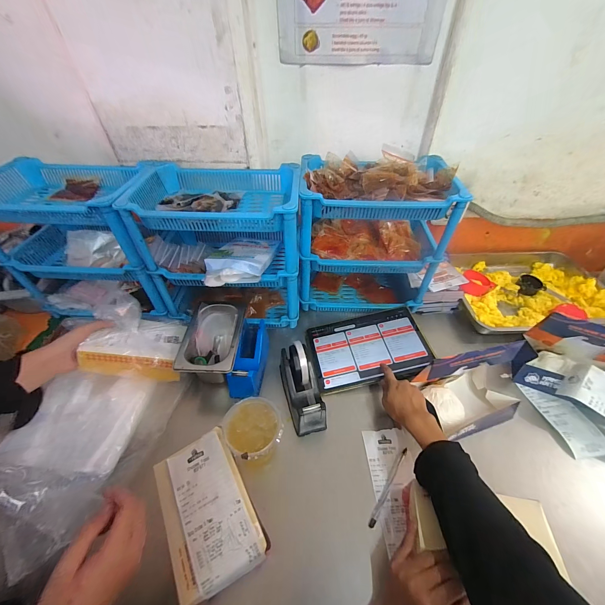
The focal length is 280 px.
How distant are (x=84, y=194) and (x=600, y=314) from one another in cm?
123.0

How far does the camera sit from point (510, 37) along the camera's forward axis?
1.662ft

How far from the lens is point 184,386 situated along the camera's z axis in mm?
578

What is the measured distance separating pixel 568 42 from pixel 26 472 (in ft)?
3.823

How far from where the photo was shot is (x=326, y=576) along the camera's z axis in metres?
0.385

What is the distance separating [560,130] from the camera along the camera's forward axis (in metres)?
0.610

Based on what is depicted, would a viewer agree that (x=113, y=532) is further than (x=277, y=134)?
No

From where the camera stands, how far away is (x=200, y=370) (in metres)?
0.502

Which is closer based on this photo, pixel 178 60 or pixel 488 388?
pixel 178 60

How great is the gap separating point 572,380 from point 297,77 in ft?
2.604

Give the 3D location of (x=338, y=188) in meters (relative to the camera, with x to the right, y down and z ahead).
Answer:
(0.068, -0.218, 0.534)

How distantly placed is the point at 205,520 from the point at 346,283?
60.6 cm

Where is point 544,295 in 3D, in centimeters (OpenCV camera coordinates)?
(63.2, -1.9, 72.7)

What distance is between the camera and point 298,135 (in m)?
0.634

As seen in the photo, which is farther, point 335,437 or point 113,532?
point 335,437

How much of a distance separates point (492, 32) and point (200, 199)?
1.993 ft

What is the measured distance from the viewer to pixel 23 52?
22.16 inches

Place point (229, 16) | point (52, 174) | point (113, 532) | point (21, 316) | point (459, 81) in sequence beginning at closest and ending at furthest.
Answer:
point (113, 532) < point (229, 16) < point (459, 81) < point (52, 174) < point (21, 316)

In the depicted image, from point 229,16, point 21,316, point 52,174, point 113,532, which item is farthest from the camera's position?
point 21,316

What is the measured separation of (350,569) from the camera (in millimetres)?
387

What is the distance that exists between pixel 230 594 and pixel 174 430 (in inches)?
10.27

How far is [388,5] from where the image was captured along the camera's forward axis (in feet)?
1.580

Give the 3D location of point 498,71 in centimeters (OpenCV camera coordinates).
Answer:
(38.3, -45.1, 54.4)
